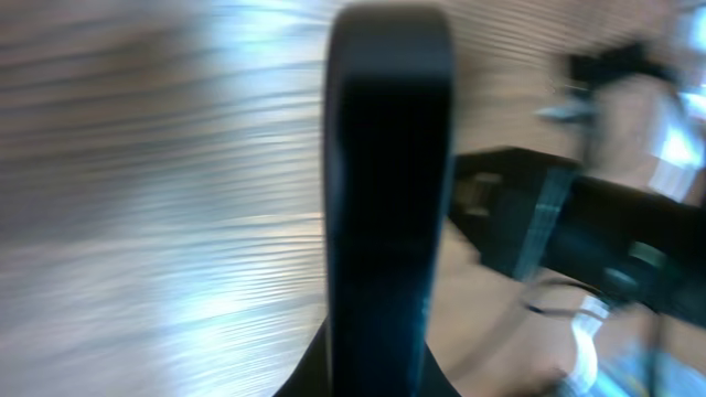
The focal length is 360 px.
The spot at (567, 378) appears at a camera distance of 65.8 cm.
The picture puts the spot at (181, 41) at a depth of 17.4 cm.
Of the spot at (322, 366) and the spot at (503, 139), the one nearer the lens is the spot at (322, 366).
